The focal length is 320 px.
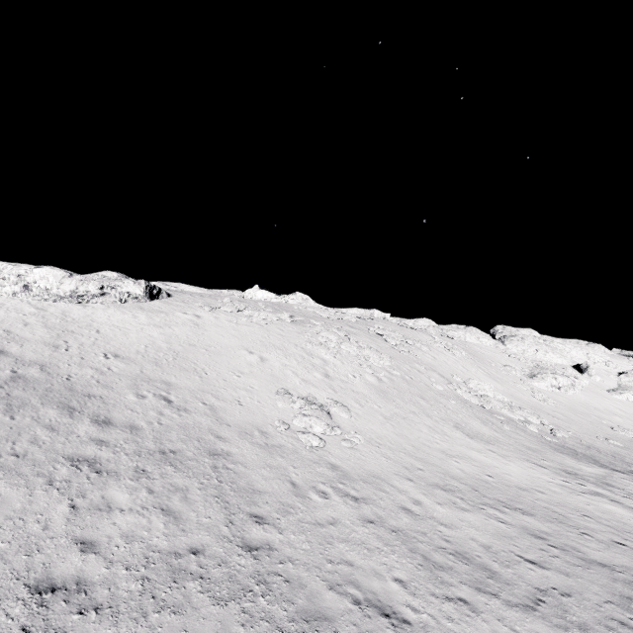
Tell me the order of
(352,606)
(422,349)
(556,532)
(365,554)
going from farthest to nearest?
(422,349), (556,532), (365,554), (352,606)

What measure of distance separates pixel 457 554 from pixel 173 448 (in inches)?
391

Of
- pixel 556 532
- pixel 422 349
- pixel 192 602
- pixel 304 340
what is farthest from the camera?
pixel 422 349

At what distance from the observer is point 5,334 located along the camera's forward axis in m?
16.1

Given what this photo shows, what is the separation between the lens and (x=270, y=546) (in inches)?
328

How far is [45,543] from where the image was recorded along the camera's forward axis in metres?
6.68

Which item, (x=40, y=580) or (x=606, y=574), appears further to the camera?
(x=606, y=574)

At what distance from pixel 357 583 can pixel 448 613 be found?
223 centimetres

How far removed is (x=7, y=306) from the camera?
67.7 ft

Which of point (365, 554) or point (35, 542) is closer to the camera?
point (35, 542)

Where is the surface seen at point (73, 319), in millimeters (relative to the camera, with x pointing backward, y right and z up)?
(-20953, -16075, -229)

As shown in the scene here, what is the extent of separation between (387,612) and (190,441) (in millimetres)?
8189

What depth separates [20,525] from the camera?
270 inches

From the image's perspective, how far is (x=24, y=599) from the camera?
558 centimetres

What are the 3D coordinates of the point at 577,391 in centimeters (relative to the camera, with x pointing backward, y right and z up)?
(-4462, 3675, -1053)

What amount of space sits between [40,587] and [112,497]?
8.59 ft

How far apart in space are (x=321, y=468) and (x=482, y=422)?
1593 cm

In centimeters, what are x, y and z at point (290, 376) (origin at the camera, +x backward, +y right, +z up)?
(-2084, -173, -394)

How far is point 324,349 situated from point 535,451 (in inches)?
636

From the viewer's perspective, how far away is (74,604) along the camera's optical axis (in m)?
5.75

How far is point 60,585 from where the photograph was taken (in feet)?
19.7

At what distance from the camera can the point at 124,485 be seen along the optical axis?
8.98 meters

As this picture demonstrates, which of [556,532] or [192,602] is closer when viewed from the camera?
[192,602]
